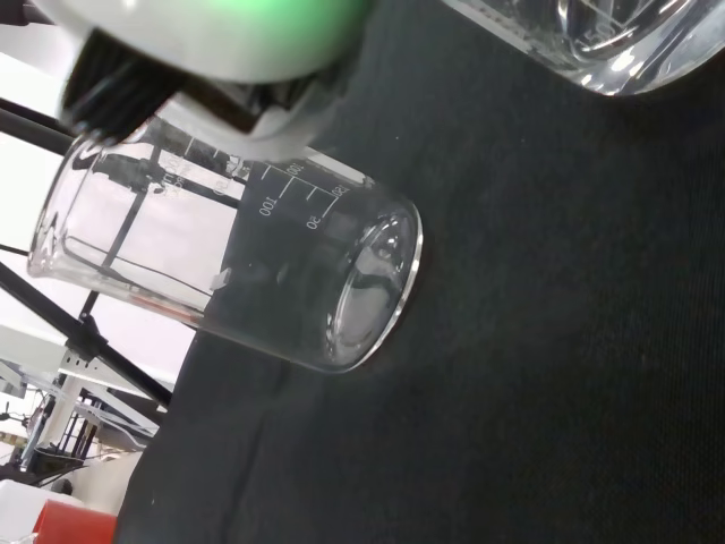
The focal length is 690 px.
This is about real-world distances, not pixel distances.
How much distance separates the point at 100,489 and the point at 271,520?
0.51 metres

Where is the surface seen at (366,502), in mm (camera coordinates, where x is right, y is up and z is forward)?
(0, -58, 177)

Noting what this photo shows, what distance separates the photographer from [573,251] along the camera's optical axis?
0.467 feet

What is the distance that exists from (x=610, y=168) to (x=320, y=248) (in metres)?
0.10

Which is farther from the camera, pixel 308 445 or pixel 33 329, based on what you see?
pixel 33 329

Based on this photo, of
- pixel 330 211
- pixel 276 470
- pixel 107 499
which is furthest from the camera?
pixel 107 499

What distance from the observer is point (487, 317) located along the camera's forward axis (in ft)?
0.53

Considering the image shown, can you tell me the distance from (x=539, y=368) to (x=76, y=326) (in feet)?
2.00

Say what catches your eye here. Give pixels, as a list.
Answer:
- marked beaker [227,266]

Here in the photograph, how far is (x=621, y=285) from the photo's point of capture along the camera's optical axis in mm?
126

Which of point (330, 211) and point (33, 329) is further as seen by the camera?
point (33, 329)

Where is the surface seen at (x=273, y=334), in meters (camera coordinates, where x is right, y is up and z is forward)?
(-0.029, -0.019, 0.215)

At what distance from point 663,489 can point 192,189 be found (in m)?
0.14

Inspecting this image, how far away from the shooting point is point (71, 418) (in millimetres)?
3072

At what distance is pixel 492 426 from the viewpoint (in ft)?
0.47

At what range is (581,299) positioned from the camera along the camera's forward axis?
0.440 ft

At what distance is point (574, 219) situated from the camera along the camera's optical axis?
14.6 cm

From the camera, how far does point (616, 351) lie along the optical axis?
12.0 centimetres
